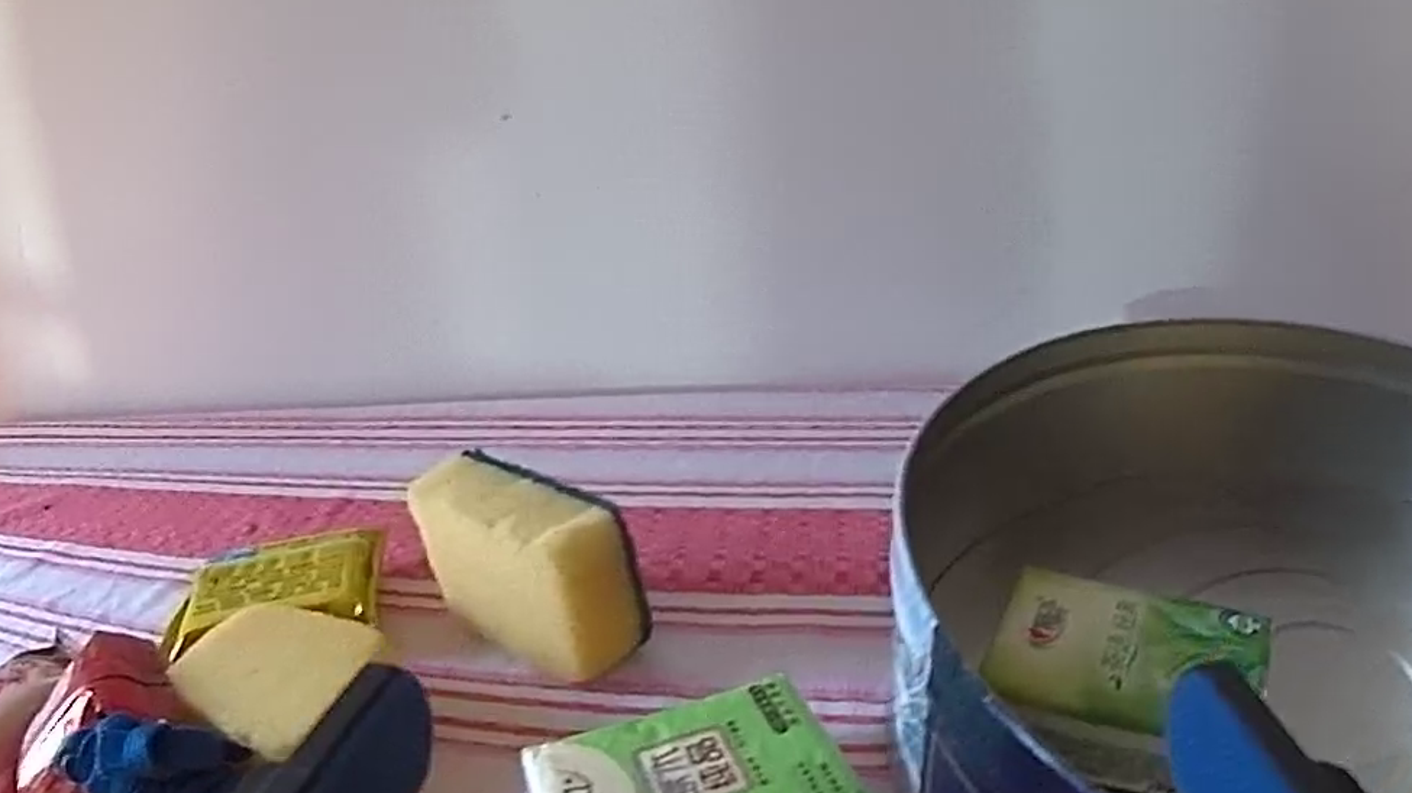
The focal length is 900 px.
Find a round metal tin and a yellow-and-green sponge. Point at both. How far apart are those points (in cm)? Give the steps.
Round metal tin: pixel (1257, 337), depth ≈ 29.4 cm
Yellow-and-green sponge: pixel (533, 581), depth ≈ 22.1 cm
Gap across the image ≈ 24.6 cm
Depth gap = 29.4 - 22.1 = 7.3 cm
Distance = √(gap across the image² + depth gap²) = √(24.6² + 7.3²) = 25.7 cm
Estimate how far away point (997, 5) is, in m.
0.340
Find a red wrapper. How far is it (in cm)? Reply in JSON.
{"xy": [99, 689], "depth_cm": 17.8}
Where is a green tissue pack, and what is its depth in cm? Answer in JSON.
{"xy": [1127, 646], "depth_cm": 19.4}
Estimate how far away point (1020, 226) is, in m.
0.384
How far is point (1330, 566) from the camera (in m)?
0.261
